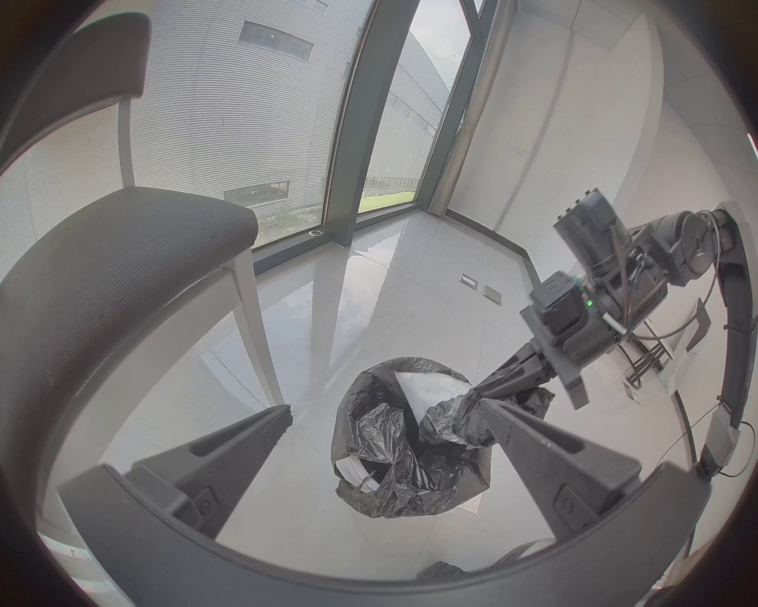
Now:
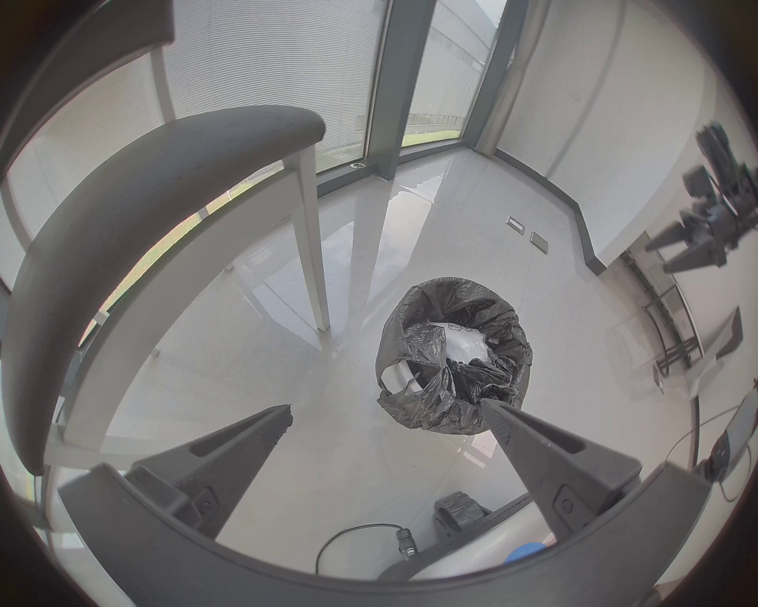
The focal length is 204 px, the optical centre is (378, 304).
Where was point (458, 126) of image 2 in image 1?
[413, 187]
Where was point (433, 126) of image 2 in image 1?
[390, 188]
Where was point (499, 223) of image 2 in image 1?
[453, 281]
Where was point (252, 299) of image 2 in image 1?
[203, 374]
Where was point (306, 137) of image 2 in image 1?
[235, 246]
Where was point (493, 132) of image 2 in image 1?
[444, 194]
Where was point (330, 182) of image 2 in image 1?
[290, 249]
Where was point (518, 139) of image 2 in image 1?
[468, 197]
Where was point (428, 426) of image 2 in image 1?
[390, 516]
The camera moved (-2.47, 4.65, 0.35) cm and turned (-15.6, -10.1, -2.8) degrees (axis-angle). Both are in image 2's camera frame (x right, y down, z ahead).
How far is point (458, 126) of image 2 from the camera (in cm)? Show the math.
Match in image 1: (413, 187)
Lens distortion: too large to triangulate
Estimated depth: about 145.7 cm
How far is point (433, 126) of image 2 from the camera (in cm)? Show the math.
Match in image 1: (390, 188)
Lens distortion: too large to triangulate
Estimated depth: about 118.6 cm
